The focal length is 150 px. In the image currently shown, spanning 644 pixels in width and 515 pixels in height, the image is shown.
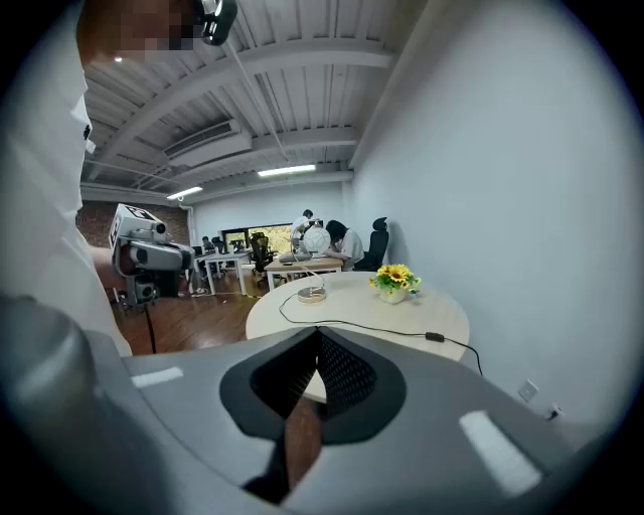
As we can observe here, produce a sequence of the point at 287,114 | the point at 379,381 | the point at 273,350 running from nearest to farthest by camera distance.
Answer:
the point at 379,381, the point at 273,350, the point at 287,114

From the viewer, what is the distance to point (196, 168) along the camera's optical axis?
2.362 m

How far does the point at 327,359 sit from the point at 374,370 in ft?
0.142

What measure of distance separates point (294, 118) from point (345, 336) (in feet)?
9.624

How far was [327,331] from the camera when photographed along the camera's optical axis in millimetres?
93

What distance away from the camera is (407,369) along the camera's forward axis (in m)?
0.050

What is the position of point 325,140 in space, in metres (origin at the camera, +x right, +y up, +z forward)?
(0.040, 1.969, 2.330)

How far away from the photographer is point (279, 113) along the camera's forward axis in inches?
68.55

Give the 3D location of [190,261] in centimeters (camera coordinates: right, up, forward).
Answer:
(-18.7, -1.4, 17.3)

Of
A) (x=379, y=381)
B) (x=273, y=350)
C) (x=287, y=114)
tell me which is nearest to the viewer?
(x=379, y=381)

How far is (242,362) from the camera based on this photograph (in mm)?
54

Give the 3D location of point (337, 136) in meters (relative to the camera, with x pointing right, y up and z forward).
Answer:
(0.256, 2.059, 2.319)

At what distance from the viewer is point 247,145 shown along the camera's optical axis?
2.099m

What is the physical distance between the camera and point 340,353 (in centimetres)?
7.5

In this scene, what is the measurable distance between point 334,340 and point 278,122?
2969 mm

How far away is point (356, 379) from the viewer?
61mm

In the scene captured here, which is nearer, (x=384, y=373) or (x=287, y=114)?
(x=384, y=373)

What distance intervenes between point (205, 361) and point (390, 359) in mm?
85

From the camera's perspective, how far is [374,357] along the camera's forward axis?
0.062 meters

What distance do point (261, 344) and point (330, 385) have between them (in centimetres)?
5.4

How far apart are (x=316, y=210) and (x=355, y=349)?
3.953 meters
